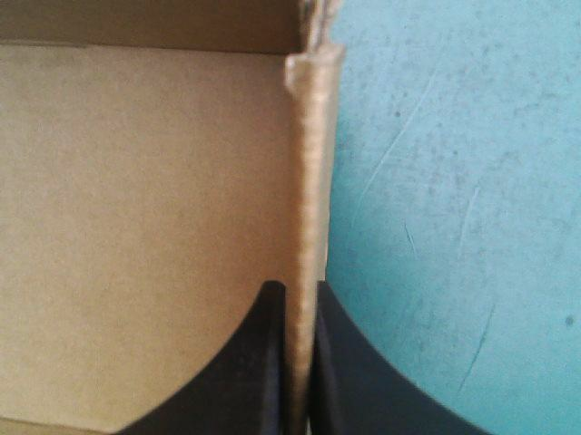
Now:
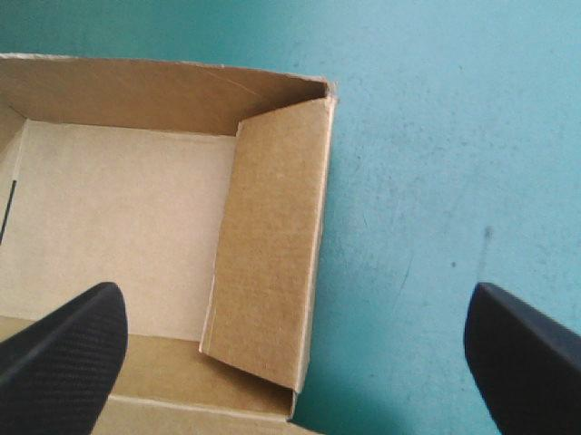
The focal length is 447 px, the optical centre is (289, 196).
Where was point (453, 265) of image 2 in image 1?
[568, 321]
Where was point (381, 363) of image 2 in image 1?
out of view
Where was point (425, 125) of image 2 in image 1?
[526, 50]
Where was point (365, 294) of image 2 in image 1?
[406, 372]
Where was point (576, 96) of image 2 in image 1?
out of view
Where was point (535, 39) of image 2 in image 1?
out of view
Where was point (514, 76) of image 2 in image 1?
out of view
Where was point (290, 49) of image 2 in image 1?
out of view
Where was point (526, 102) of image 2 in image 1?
out of view
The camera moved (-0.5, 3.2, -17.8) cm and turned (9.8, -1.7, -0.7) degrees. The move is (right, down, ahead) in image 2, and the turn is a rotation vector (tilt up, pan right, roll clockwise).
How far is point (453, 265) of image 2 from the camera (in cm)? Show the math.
Same point in image 1: (568, 321)
Lens distortion: small
Corrected for the turn = (568, 321) rotated by (-9.8, 1.7, 0.7) degrees = (605, 416)
Shift in x = 605 - 453 = 152 px
Pixels from centre = 605 - 289 = 316 px
Depth = (focal length × move right - pixels from centre × move ahead) / shift = (447 × (-0.5) - 316 × (-17.8)) / 152 = (-223.5 - (-5624.8)) / 152 = 5401.3 / 152 = 35.5 cm
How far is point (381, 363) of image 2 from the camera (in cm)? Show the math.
Same point in image 1: out of view, so can't triangulate
Depth by eye ≈ 34.6 cm
